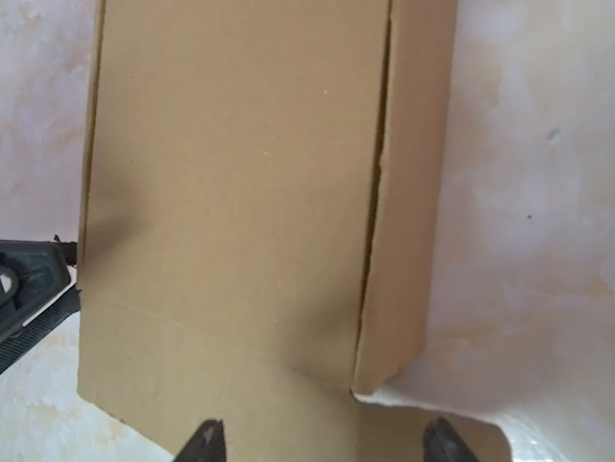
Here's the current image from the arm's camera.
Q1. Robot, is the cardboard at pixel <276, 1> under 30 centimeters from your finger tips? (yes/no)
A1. yes

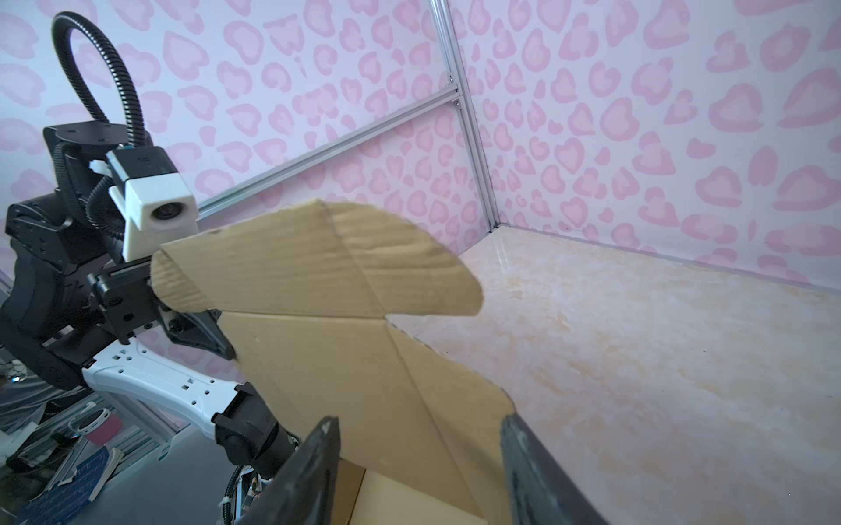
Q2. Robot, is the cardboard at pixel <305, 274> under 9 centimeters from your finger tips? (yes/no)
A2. yes

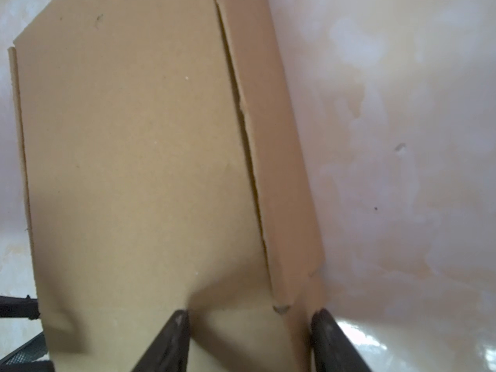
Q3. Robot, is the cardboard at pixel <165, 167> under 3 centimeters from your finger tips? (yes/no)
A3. no

